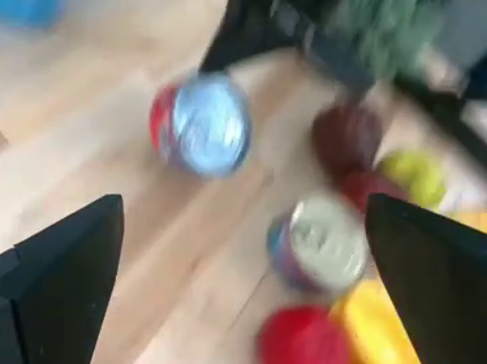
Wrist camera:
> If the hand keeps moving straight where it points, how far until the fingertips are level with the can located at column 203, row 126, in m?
0.223 m
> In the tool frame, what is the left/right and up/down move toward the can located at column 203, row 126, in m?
0.018 m to the left, then 0.050 m down
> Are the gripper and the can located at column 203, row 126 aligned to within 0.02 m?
no
